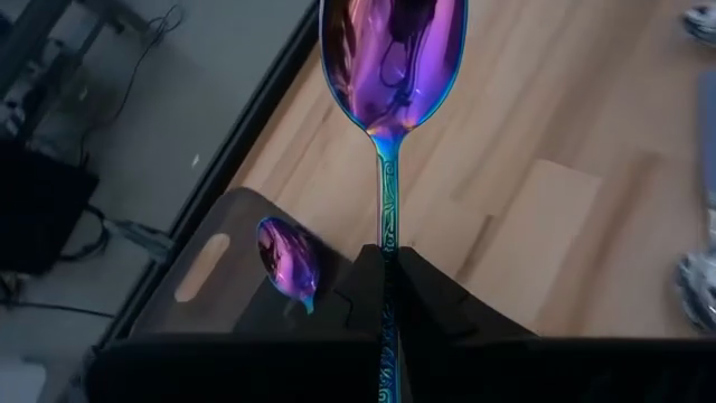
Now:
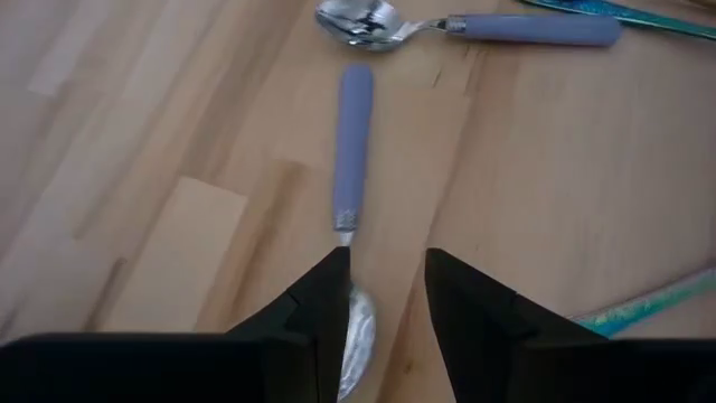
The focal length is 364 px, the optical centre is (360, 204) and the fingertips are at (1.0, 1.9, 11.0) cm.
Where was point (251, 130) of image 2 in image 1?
[601, 125]
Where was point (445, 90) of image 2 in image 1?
out of view
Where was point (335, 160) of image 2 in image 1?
[697, 152]
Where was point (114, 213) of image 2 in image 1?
[482, 183]
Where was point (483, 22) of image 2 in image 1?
out of view
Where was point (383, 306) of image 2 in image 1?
out of view
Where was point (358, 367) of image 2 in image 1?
out of view
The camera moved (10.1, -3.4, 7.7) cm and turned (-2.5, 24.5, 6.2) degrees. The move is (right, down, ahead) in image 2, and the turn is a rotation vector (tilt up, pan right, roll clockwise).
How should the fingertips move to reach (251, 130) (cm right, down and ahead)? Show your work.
In image 1: (601, 125)
Lens distortion: small
Corrected for the turn = (601, 125) rotated by (2.5, -24.5, -6.2) degrees = (410, 107)
Parallax in x = 410 − 251 = 159 px
Pixels from centre = 410 − 360 = 50 px
Depth = (focal length × move right − pixels from centre × move ahead) ÷ parallax = (364 × 10.1 − 50 × 7.7) ÷ 159 = (3676.4 − 385) ÷ 159 = 3291.4 ÷ 159 = 20.7 cm
Right of the camera = (x − centre x) × depth ÷ focal length = (251 − 360) × 20.7 ÷ 364 = -6.2 cm
Down from the camera = (y − centre y) × depth ÷ focal length = (130 − 204) × 20.7 ÷ 364 = -4.2 cm
From the fingertips = (right, down, depth) − fingertips = (-6.2, -4.2, 20.7) − (1.0, 1.9, 11.0) = (-7.2, -6.1, 9.7) cm
Would closing now pinch that exact spot? no
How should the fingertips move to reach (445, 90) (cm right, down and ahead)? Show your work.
In image 1: out of view, so can't triangulate
Depth by eye ≈ 20.1 cm
Right of the camera = (x − centre x) × depth ÷ focal length = (445 − 360) × 20.1 ÷ 364 = 4.7 cm
Down from the camera = (y − centre y) × depth ÷ focal length = (90 − 204) × 20.1 ÷ 364 = -6.3 cm
From the fingertips = (right, down, depth) − fingertips = (4.7, -6.3, 20.1) − (1.0, 1.9, 11.0) = (3.7, -8.2, 9.1) cm
Would closing now pinch that exact spot? no
